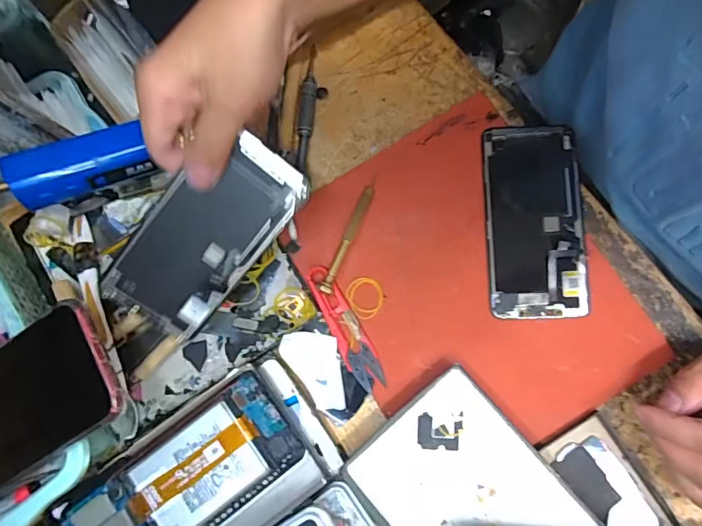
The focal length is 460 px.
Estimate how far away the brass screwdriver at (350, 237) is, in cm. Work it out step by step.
Opposite edges: (371, 182), (322, 292)
Actual span across the line of sight ≈ 9.2 cm
Span in the image = √((371 − 322)² + (292 − 182)²) = 120 px
Distance from the camera = focal length × actual span ÷ span in the image = 460 × 9.2 ÷ 120 = 35.3 cm
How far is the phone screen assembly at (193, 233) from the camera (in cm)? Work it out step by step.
Opposite edges: (271, 150), (143, 310)
Actual span across the line of sight ≈ 14.3 cm
Span in the image = √((271 − 143)² + (310 − 150)²) = 205 px
Distance from the camera = focal length × actual span ÷ span in the image = 460 × 14.3 ÷ 205 = 32.1 cm
